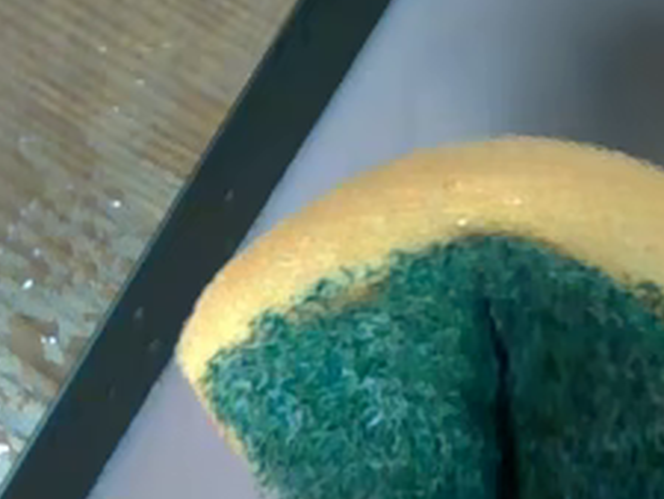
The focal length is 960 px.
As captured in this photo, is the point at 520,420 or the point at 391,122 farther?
the point at 391,122

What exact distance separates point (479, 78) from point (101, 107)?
0.303 ft

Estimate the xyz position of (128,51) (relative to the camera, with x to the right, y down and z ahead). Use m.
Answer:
(-0.048, -0.049, 0.244)

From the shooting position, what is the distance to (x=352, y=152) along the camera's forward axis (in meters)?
0.232

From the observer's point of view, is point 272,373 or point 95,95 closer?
point 272,373

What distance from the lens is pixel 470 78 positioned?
230mm

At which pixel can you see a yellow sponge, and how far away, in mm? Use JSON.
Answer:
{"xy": [514, 411], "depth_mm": 65}

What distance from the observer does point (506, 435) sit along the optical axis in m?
0.065

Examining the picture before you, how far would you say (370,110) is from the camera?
0.762 ft

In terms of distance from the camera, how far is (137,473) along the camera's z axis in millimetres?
236

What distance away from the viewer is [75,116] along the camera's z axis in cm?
24.5

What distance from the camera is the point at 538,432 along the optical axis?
0.211ft

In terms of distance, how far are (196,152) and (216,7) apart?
3.6 centimetres

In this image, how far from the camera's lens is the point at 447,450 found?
6.4 cm

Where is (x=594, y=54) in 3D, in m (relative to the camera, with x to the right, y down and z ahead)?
(0.064, -0.048, 0.226)

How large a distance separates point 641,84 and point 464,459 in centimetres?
18.1

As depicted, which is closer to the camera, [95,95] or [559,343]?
[559,343]
